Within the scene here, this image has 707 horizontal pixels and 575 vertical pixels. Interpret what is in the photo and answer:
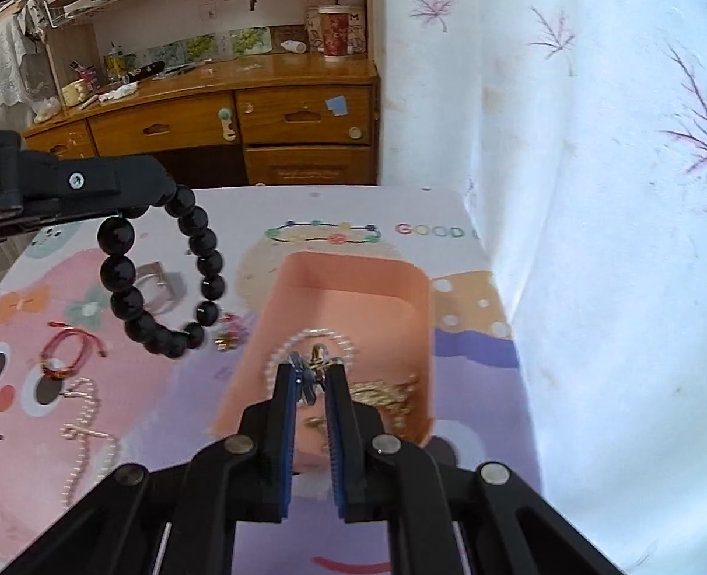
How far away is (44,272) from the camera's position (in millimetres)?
354

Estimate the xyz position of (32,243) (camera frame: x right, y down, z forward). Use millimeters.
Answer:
(-510, -70, 398)

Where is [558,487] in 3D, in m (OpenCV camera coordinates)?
(0.149, 0.138, 0.192)

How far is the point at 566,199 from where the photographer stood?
7.39 inches

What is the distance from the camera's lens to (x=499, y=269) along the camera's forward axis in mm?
353

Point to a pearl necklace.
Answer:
(87, 434)

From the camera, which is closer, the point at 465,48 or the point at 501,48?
the point at 501,48

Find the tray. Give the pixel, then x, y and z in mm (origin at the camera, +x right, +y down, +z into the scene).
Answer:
[355,282], at (2, -4, 329)

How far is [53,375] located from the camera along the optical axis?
0.821ft

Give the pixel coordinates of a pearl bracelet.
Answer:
(276, 355)

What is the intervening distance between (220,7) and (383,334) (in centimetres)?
135.3

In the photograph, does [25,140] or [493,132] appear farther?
[25,140]

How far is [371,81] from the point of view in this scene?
2.401ft

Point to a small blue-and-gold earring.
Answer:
(304, 369)

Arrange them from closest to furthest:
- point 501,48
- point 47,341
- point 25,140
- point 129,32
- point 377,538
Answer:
point 377,538, point 501,48, point 47,341, point 25,140, point 129,32

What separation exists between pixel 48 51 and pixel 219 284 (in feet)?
4.859

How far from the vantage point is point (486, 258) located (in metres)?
0.382

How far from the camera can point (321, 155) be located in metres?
0.871

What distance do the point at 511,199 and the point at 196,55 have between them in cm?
135.8

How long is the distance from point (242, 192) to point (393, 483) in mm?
472

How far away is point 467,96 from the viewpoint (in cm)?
42.5
